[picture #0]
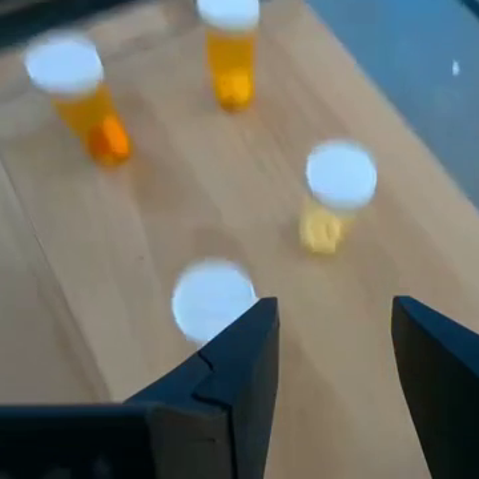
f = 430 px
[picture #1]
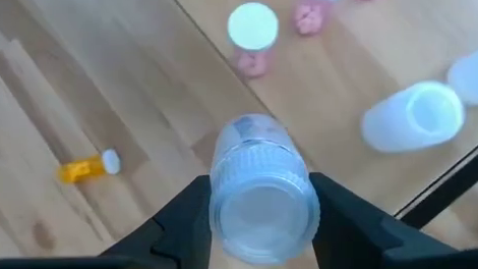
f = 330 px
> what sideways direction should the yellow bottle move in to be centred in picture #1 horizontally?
right
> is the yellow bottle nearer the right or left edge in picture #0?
right
